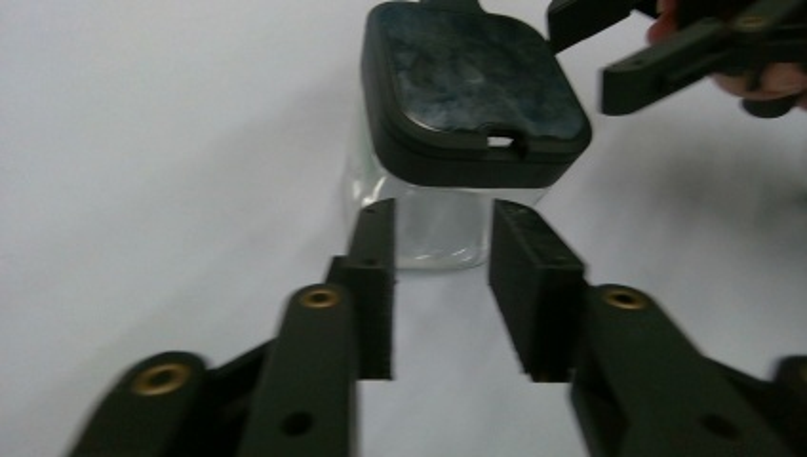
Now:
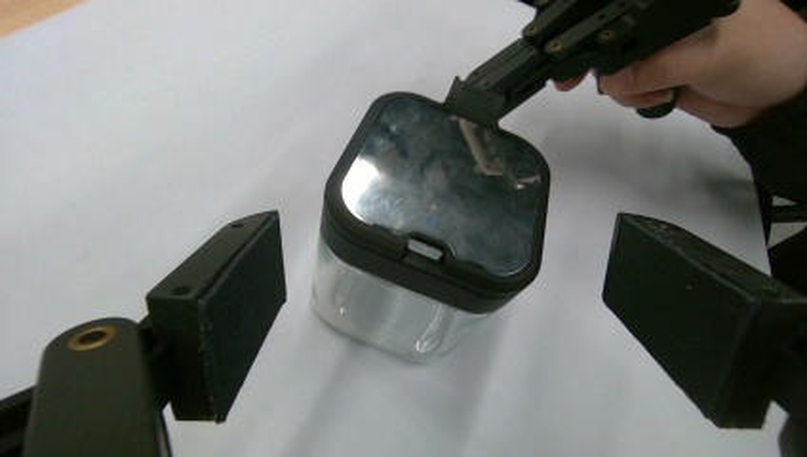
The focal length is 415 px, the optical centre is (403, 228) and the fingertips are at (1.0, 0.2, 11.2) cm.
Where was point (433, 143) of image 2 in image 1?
[445, 43]
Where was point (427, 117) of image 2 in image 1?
[424, 19]
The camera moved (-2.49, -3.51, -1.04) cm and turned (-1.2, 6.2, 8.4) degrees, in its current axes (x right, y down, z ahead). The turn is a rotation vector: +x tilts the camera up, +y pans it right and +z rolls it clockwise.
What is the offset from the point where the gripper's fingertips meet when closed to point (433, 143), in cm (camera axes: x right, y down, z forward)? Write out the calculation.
Same point in image 1: (445, 43)
Lens distortion: small
Corrected for the turn = (445, 43) rotated by (1.2, -6.2, -8.4) degrees = (372, 32)
Shift in y = 32 - 143 = -111 px
Pixels from centre = 32 - 228 = -196 px
Depth = (focal length * move down - pixels from centre * move ahead) / shift = (415 * (-3.51) - (-196) * (-1.04)) / (-111) = (-1456.65 - 203.84) / (-111) = -1660.49 / (-111) = 15.0 cm
Right of the camera = (x - centre x) * depth / focal length = (433 - 403) * 15.0 / 415 = 1.1 cm
Down from the camera = (y - centre y) * depth / focal length = (143 - 228) * 15.0 / 415 = -3.1 cm
From the fingertips = (right, down, depth) - fingertips = (1.1, -3.1, 15.0) - (1.0, 0.2, 11.2) = (0.1, -3.3, 3.8) cm
Would closing now pinch that exact spot? no
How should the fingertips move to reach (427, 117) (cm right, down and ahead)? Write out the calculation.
Same point in image 1: (424, 19)
Lens distortion: small
Corrected for the turn = (424, 19) rotated by (1.2, -6.2, -8.4) degrees = (347, 10)
Shift in y = 10 - 117 = -107 px
Pixels from centre = 10 - 228 = -218 px
Depth = (focal length * move down - pixels from centre * move ahead) / shift = (415 * (-3.51) - (-218) * (-1.04)) / (-107) = (-1456.65 - 226.72) / (-107) = -1683.37 / (-107) = 15.7 cm
Right of the camera = (x - centre x) * depth / focal length = (427 - 403) * 15.7 / 415 = 0.9 cm
Down from the camera = (y - centre y) * depth / focal length = (117 - 228) * 15.7 / 415 = -4.2 cm
From the fingertips = (right, down, depth) - fingertips = (0.9, -4.2, 15.7) - (1.0, 0.2, 11.2) = (-0.1, -4.4, 4.5) cm
Would closing now pinch that exact spot? no
